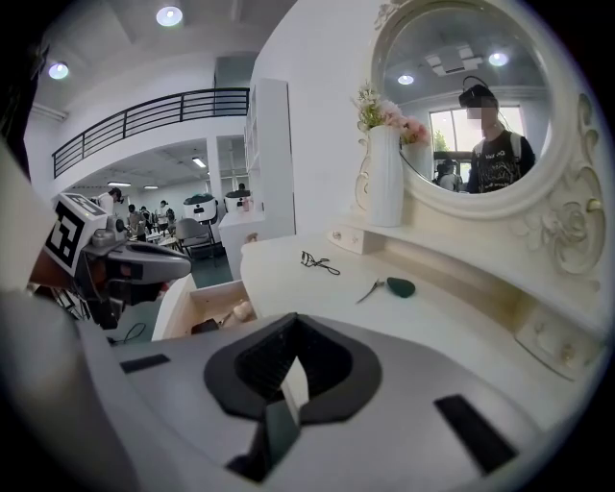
Q1. Point to a thin handle, then give the depth in centimeters.
A1. (375, 286), 25.2 cm

Q2. How much distance separates the camera from the spot at pixel (239, 321), in centimeters?
A2. 34.6 cm

Q3. Point to a wooden drawer, then give the depth in centimeters.
A3. (208, 308), 37.9 cm

Q4. Can you tell how far the spot at pixel (417, 140) is from the camera, in centimeters?
A4. 26.8 cm

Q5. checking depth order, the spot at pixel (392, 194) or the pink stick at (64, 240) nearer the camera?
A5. The camera can't see the pink stick from here.

